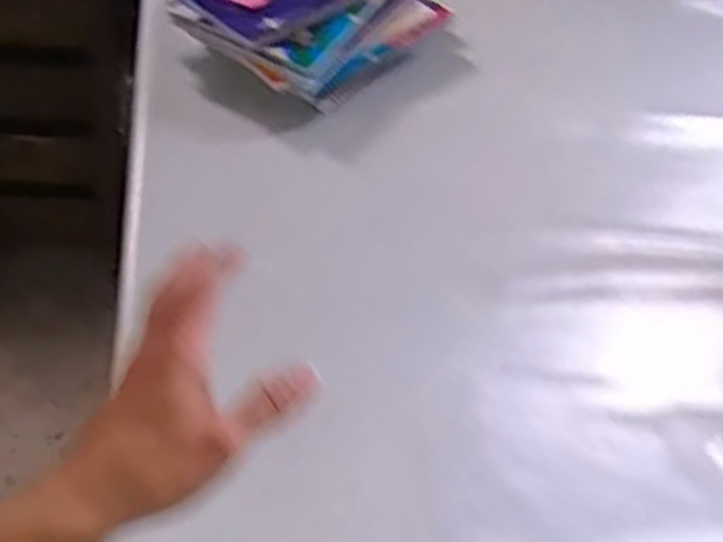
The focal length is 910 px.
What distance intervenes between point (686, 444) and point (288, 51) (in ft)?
1.42

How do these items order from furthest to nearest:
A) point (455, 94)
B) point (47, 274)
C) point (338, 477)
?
1. point (47, 274)
2. point (455, 94)
3. point (338, 477)

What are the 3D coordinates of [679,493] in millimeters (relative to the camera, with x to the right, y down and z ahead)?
(206, 145, 605)

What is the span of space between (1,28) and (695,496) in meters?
1.31

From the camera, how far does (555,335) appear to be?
68.1 cm

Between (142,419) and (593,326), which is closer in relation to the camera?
(142,419)

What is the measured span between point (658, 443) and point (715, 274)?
18.4 centimetres

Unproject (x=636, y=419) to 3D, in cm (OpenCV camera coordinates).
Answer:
(18.9, 10.3, 64.2)

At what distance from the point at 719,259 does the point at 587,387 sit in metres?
0.20

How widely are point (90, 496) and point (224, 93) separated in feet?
1.68

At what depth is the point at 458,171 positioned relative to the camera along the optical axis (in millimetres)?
798

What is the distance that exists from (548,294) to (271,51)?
0.30 metres

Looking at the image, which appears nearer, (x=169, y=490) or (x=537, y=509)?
(x=169, y=490)

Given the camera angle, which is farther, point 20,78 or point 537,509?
point 20,78

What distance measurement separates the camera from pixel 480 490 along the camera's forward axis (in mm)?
591

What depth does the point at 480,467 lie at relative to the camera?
600 mm

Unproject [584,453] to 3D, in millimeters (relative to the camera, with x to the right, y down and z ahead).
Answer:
(149, 123, 622)

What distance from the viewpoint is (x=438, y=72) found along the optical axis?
2.852 feet

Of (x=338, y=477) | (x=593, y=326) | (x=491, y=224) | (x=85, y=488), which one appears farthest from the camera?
(x=491, y=224)

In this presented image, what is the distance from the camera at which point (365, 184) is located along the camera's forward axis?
75.3 cm

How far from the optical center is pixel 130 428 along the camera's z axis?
1.184ft

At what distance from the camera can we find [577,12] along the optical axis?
986mm

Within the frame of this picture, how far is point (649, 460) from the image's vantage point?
0.62m
